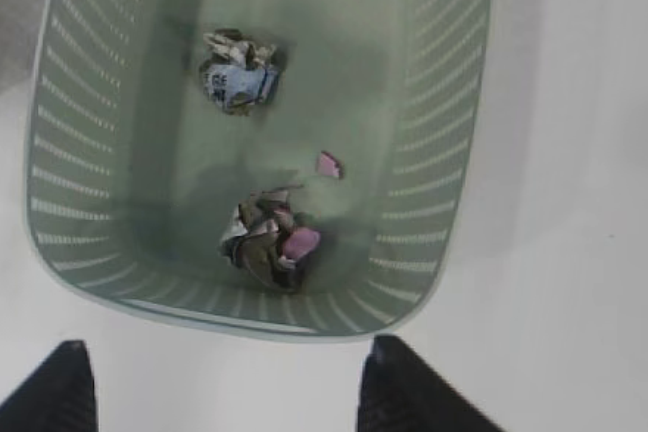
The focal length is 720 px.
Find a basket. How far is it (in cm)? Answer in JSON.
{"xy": [59, 118], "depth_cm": 28.2}
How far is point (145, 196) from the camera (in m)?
0.340
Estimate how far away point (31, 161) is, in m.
0.255
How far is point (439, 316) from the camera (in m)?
0.330
